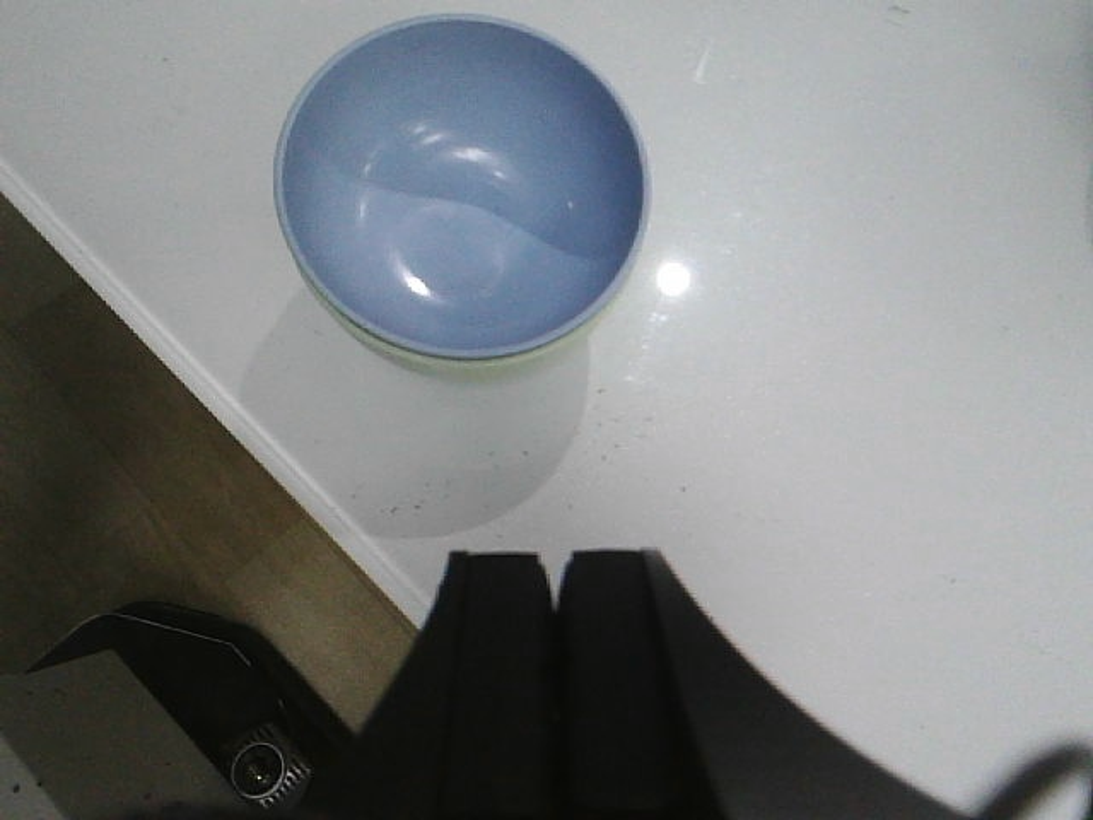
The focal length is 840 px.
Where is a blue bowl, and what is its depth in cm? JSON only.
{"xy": [461, 180], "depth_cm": 36.2}
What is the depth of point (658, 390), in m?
0.358
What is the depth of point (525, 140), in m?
0.355
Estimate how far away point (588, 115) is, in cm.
33.2
